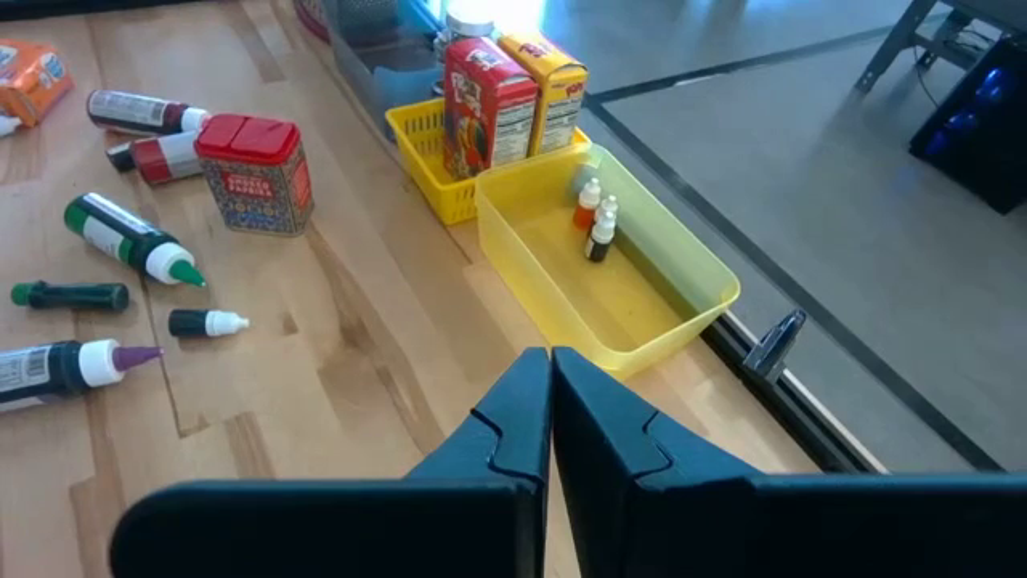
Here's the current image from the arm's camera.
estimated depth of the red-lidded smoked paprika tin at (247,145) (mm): 366
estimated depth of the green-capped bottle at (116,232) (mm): 365
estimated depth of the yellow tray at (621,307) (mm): 420
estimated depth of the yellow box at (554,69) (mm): 394
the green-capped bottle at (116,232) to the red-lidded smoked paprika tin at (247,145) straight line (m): 0.112
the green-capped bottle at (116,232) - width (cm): 3.1
